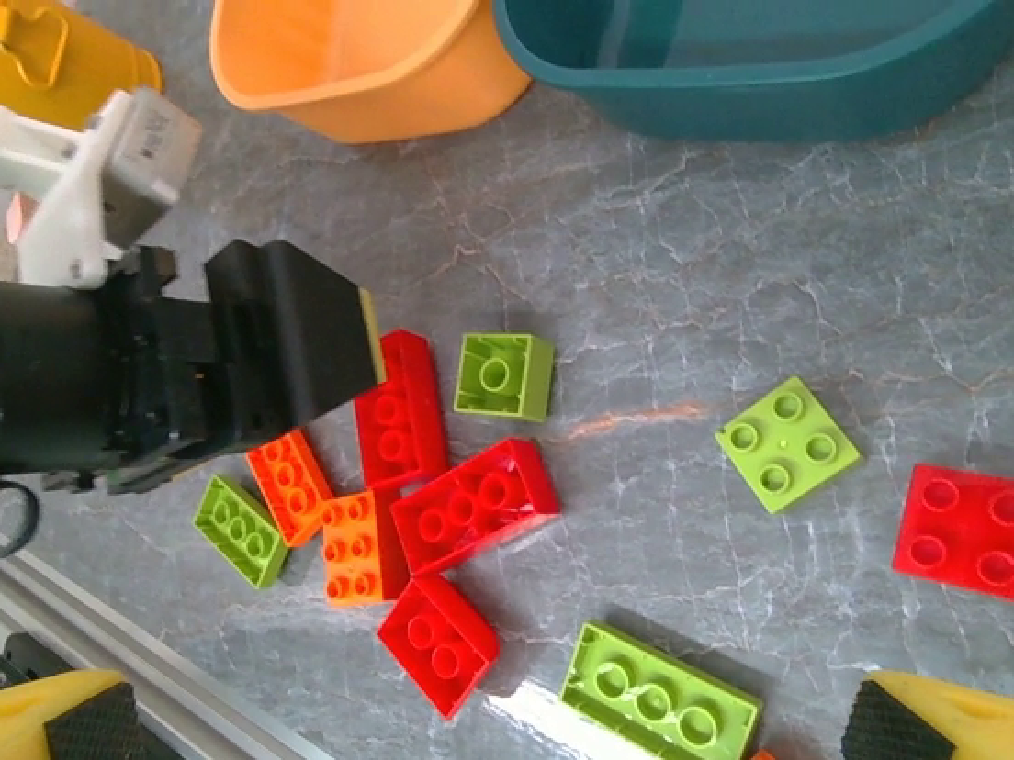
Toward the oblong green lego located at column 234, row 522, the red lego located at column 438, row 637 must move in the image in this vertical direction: up.
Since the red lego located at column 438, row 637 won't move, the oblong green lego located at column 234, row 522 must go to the right in the image to meet it.
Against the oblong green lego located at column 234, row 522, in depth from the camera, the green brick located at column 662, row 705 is closer.
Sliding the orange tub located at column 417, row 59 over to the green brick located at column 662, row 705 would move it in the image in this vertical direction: down.
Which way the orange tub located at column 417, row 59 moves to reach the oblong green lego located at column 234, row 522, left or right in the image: left.
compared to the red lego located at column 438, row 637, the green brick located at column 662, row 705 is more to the right in this shot.
